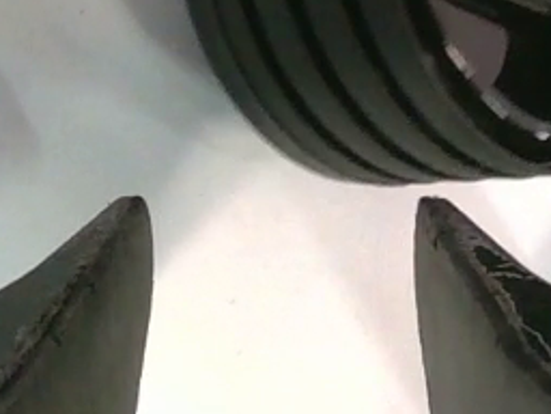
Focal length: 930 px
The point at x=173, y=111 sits 17.9 centimeters from the camera.
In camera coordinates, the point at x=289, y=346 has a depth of 20.0 centimeters.
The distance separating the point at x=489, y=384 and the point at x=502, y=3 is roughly 10.0 centimeters.
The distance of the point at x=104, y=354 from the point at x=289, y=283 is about 9.1 centimeters.
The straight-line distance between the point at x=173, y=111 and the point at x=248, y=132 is 1.9 centimeters.
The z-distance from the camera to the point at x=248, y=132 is 19.1 centimeters.
